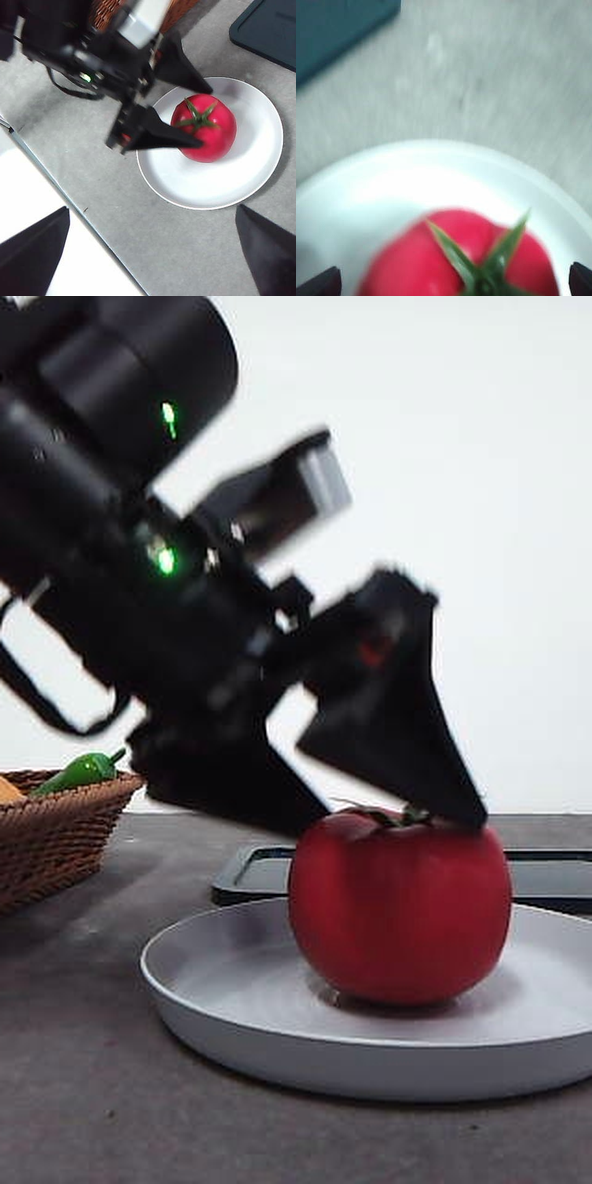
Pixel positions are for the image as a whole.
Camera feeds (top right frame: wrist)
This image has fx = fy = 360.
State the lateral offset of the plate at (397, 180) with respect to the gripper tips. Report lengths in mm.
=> left: 34mm
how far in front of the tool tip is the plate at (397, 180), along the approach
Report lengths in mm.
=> about 81mm
